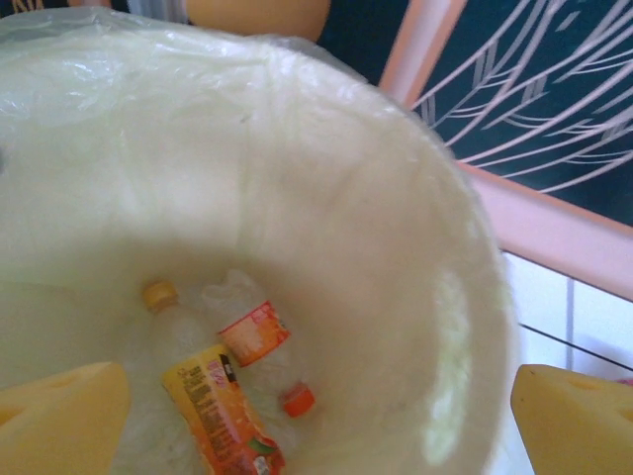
Q1. From the camera's view, to reach the yellow cap at [159, 294], which way must the large round cream-yellow bin at [465, 297] travel horizontally?
A1. left

Q2. Keeping the orange-and-yellow label at [223, 416] where it is, which way must the large round cream-yellow bin at [465, 297] be moved to reach it, right or left?
A2. left

Q3. Is the width of the yellow cap at [159, 294] shorter than 10 millimetres? Answer yes or no.
A3. No.

